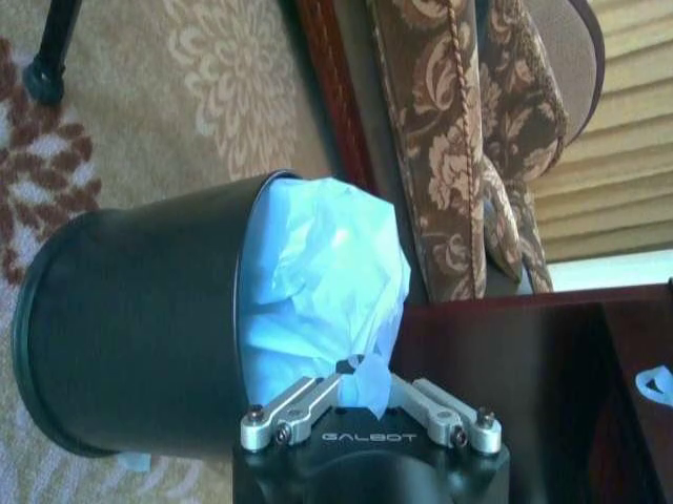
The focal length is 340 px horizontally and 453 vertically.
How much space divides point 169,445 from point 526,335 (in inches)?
27.64

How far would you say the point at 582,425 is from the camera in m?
0.634

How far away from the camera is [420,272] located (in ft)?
3.797

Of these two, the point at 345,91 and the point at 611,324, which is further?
the point at 345,91

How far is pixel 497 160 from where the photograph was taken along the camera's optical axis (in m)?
1.557

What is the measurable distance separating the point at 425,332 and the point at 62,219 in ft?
2.214

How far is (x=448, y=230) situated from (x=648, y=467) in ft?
1.944

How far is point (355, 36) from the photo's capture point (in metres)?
0.814

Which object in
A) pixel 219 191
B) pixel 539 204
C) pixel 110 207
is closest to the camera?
pixel 219 191

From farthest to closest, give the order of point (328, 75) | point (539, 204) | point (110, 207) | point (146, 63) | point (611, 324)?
point (539, 204), point (328, 75), point (611, 324), point (146, 63), point (110, 207)

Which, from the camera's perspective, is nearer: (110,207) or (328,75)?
(110,207)

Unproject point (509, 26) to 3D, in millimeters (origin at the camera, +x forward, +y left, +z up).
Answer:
(1275, -634, 648)

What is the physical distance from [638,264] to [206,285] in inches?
132.67

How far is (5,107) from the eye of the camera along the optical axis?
0.339 meters

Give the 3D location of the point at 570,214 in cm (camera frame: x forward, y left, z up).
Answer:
(277.1, -187.7, 25.3)

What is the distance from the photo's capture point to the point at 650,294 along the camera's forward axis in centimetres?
68.5

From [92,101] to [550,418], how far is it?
85.0cm

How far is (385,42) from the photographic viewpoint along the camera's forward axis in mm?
744

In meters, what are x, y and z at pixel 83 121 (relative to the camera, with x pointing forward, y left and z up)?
(0.405, 0.309, 0.121)

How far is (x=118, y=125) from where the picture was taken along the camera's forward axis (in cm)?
44.6

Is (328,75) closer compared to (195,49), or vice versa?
(195,49)

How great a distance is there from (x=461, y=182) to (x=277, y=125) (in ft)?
1.653

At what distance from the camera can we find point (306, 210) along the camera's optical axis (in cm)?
29.8
